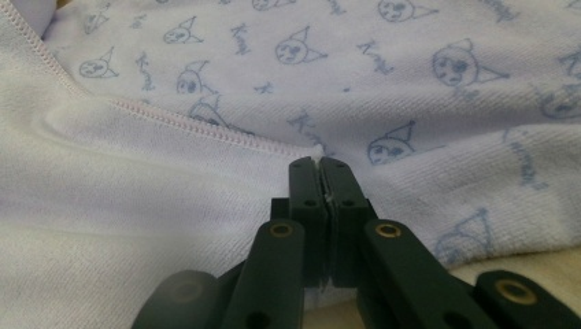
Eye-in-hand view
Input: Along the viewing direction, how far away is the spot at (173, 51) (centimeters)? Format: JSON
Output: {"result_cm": 17.7}
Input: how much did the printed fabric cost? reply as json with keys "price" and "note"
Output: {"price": null, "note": "can't tell the price from the photo"}
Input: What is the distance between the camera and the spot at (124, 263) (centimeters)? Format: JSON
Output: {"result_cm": 10.9}
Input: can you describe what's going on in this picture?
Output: a black gripper has its jaws closed at the edge of some soft white fabric. part of the fabric is plain with a stitched edge, and the rest is printed with little blue cartoon faces and lettering. a bit of a pale beige surface shows underneath.
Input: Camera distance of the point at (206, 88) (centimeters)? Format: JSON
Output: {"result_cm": 15.7}
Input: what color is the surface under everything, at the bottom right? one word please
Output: beige
